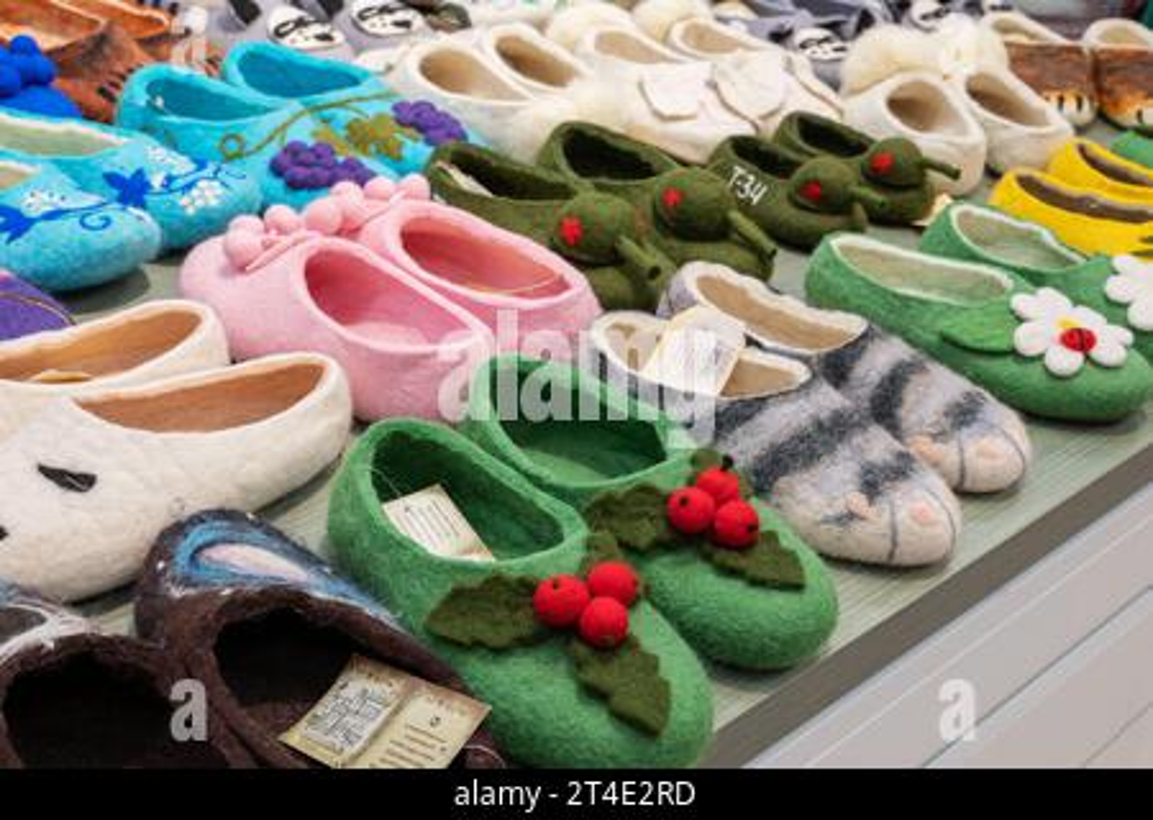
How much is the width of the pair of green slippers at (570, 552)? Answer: Approximately 17.9 cm
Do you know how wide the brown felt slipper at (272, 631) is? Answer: Approximately 8.9 cm
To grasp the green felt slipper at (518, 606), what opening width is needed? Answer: Approximately 9.0 cm
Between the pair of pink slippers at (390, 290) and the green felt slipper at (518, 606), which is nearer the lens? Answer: The green felt slipper
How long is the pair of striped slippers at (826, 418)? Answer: Approximately 25.3 cm
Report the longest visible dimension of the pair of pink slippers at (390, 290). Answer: Approximately 25.2 cm
